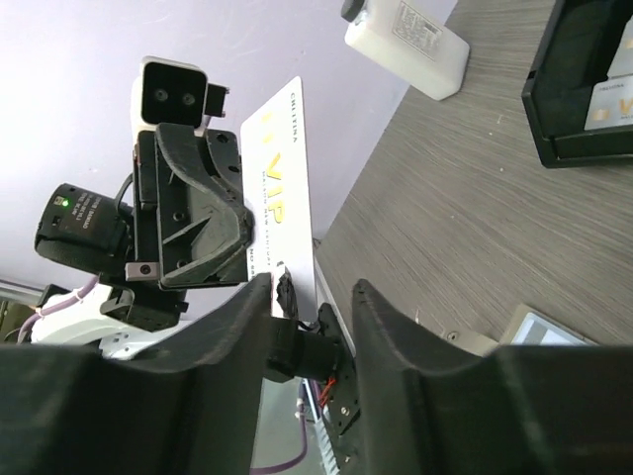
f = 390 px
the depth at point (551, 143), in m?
0.304

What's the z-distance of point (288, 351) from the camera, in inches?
18.7

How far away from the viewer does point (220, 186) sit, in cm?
20.6

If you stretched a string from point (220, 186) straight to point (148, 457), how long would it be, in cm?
16.9

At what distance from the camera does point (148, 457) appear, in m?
0.049

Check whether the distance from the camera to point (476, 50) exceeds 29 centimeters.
yes

